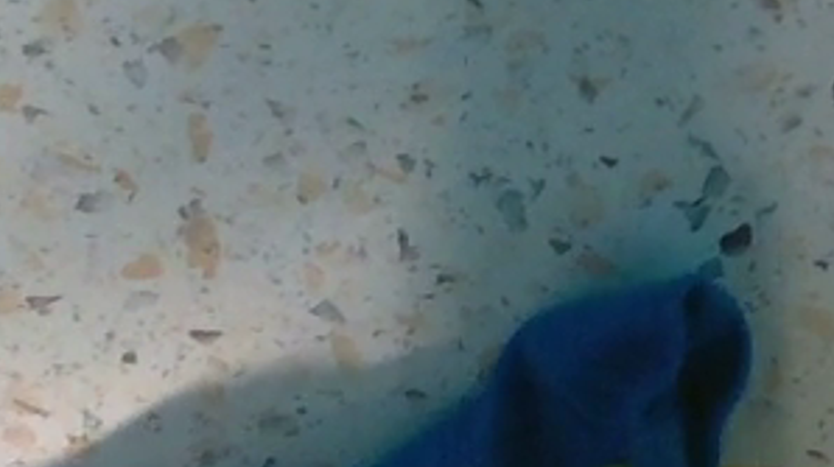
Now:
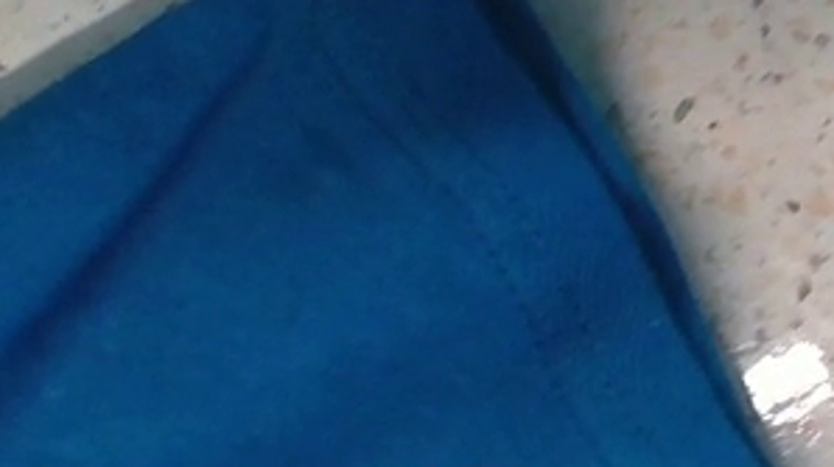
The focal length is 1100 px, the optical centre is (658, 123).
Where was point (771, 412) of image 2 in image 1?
out of view
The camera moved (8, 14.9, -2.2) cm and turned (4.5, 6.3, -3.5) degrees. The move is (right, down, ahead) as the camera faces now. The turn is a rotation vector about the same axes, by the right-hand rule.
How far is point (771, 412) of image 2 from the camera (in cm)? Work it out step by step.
In image 1: out of view, so can't triangulate
Estimated depth ≈ 15.6 cm
